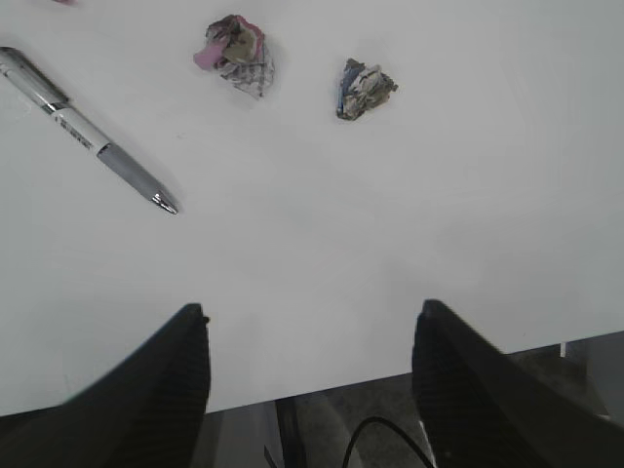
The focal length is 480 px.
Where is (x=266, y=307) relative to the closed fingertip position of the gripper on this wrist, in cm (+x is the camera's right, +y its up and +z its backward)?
(-3.0, -3.4, -18.8)

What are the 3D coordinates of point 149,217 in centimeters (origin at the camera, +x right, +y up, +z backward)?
(-10.2, -0.1, -29.7)

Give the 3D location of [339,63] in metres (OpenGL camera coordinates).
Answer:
(0.016, 0.093, -0.294)

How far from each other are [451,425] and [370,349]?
0.229 m

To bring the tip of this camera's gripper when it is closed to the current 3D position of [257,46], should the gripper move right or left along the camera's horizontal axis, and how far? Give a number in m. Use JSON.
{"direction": "left", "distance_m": 0.029}

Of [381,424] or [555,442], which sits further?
[381,424]

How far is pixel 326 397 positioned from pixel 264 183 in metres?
0.974

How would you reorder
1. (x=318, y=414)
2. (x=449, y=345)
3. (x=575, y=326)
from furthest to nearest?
(x=318, y=414)
(x=575, y=326)
(x=449, y=345)

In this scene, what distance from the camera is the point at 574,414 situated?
0.072 meters

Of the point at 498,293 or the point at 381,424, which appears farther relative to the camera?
the point at 381,424

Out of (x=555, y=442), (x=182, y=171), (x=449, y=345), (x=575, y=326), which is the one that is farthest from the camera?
(x=575, y=326)

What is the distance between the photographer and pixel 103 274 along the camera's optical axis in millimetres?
299

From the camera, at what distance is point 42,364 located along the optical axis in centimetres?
30.4

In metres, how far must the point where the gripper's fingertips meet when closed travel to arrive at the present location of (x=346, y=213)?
0.188

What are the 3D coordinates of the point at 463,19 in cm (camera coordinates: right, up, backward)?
(9.2, 12.0, -29.5)

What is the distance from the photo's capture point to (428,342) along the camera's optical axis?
106mm

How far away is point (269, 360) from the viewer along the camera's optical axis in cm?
31.4

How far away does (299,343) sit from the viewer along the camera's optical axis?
0.314m

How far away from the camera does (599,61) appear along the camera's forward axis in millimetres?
304

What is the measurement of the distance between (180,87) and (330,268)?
145 millimetres

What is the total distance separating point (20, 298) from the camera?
29.7cm

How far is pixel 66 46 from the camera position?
282 millimetres

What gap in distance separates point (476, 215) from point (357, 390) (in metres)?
0.951

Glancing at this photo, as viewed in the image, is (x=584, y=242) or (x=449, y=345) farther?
(x=584, y=242)

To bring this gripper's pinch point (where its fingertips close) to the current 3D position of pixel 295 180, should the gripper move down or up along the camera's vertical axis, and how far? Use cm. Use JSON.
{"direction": "up", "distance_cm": 4.8}

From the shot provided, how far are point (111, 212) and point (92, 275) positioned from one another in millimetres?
42

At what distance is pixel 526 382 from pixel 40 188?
11.52 inches
